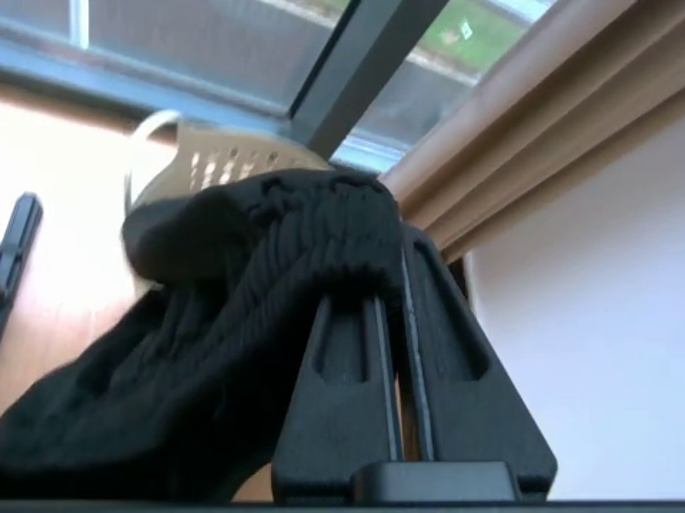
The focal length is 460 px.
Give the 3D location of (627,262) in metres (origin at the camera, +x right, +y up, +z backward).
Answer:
(0.570, -0.013, -0.908)

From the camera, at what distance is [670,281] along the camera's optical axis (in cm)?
82.7

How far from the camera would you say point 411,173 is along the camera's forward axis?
1011 mm

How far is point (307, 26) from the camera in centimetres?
92.3

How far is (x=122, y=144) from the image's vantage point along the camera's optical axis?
971 mm

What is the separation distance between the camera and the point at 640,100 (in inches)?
31.03

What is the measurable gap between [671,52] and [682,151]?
9.03 inches

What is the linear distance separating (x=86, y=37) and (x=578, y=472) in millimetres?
1318

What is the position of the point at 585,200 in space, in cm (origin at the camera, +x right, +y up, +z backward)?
(54.5, 12.6, -102.0)

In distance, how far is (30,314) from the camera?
77.6 cm

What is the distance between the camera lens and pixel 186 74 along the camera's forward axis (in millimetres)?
1021

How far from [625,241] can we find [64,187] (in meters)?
1.10

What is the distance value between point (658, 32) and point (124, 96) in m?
0.96

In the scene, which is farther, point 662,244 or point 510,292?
point 510,292

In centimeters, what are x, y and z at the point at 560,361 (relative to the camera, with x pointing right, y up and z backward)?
(47.9, -23.1, -100.3)

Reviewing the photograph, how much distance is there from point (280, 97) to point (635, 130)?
77.6 centimetres

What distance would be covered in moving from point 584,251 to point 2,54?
1.24 meters

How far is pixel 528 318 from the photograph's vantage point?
1.10 meters

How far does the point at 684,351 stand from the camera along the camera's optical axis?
784 millimetres
